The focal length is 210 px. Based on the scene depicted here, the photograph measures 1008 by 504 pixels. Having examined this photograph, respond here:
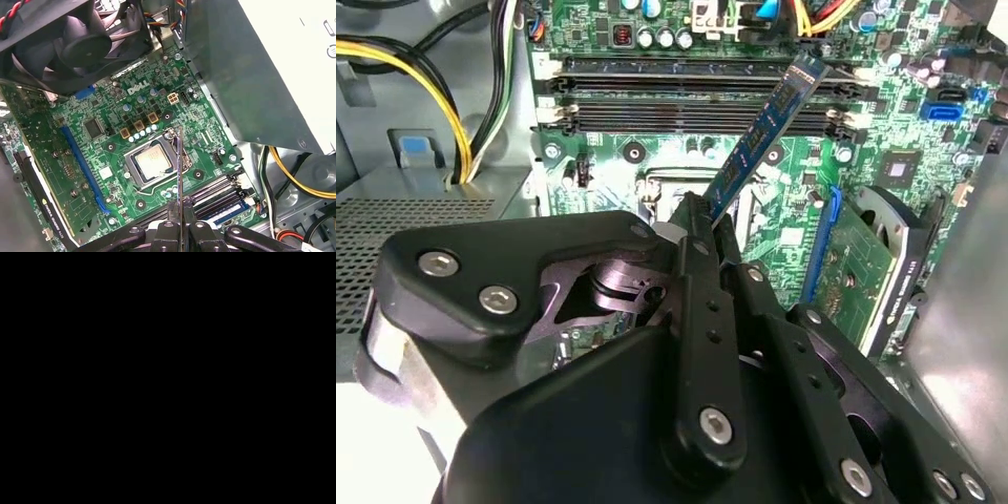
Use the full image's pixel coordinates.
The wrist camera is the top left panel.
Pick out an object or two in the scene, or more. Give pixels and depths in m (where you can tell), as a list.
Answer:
- ram (178, 168)
- square metal CPU (152, 163): 0.235 m

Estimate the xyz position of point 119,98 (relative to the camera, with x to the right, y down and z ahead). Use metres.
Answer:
(-0.056, -0.036, 0.244)

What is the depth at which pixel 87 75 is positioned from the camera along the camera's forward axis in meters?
0.184

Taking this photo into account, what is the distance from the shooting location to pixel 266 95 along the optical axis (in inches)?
4.72

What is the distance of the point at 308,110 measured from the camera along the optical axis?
0.096 meters

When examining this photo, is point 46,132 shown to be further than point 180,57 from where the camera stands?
No

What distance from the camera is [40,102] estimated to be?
0.728 feet

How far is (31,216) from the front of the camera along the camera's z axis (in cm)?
24.4

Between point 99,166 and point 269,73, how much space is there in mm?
205

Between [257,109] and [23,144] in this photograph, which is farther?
[23,144]

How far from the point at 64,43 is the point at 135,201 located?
0.180 meters

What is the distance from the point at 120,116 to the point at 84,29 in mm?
124

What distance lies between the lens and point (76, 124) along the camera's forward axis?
246mm

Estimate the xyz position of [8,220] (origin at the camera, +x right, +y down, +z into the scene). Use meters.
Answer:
(-0.168, 0.097, 0.218)

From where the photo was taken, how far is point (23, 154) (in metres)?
0.243

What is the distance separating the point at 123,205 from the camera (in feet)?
0.794

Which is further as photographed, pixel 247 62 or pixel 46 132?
pixel 46 132

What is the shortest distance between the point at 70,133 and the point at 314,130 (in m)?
0.236
